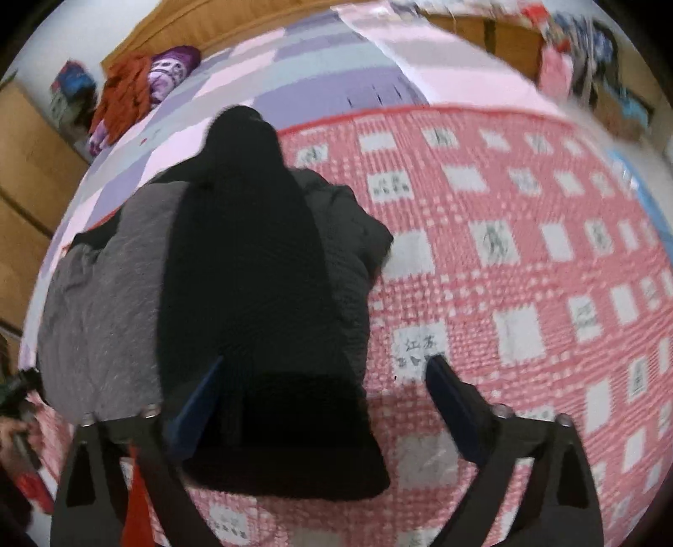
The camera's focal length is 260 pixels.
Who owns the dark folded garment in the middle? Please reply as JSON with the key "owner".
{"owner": "can't tell from the photo"}
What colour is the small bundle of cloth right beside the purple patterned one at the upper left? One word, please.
Orange
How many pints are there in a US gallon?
Eight pints
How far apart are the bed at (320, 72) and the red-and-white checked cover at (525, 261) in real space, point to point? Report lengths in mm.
564
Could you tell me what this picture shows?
A black and grey piece of clothing lies on a bed with a red-and-white checked cover, with black gripper fingers at the bottom edge and more fabric items in the background.
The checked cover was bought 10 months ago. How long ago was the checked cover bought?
The checked cover was bought 10 months ago.
